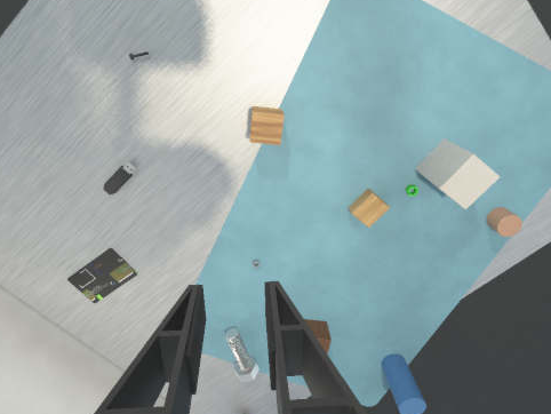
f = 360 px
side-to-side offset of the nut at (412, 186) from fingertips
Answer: Something like 211 mm right.
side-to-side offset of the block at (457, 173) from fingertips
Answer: Something like 229 mm right.
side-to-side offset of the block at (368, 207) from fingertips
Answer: Something like 155 mm right.
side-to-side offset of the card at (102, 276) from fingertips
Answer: Something like 197 mm left.
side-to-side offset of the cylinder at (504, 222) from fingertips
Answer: Something like 326 mm right.
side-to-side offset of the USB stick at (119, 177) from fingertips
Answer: Something like 150 mm left.
